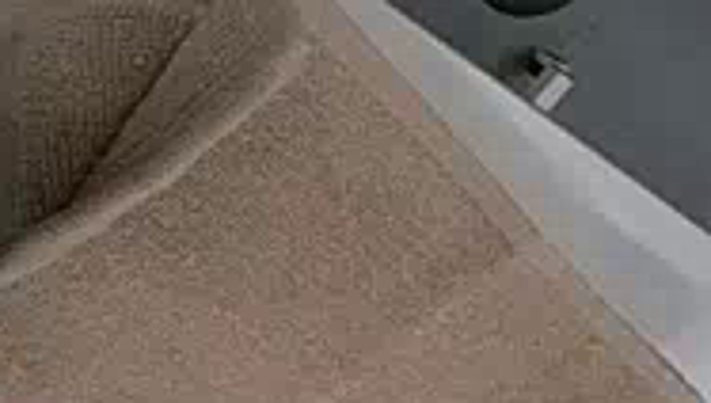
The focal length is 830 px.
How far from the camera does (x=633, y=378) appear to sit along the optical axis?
331mm

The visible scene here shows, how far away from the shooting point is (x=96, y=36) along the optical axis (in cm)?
21.9

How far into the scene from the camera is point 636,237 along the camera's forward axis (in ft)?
1.11

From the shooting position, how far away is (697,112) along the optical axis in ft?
4.55

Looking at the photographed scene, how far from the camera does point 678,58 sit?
1.32 meters

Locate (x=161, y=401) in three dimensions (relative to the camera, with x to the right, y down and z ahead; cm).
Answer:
(-6.7, 6.9, 27.6)

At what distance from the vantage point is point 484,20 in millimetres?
1192

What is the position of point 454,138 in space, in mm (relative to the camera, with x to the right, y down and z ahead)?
(31, -20, 283)

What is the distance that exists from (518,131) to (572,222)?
0.05 metres

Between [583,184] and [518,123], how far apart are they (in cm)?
4.1

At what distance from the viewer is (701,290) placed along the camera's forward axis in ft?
1.21

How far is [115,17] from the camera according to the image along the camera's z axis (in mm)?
220

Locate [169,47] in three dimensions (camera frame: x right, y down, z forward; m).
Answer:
(-0.051, -0.041, 0.222)

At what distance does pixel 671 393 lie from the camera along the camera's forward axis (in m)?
0.34

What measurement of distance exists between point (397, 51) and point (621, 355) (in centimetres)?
14.9
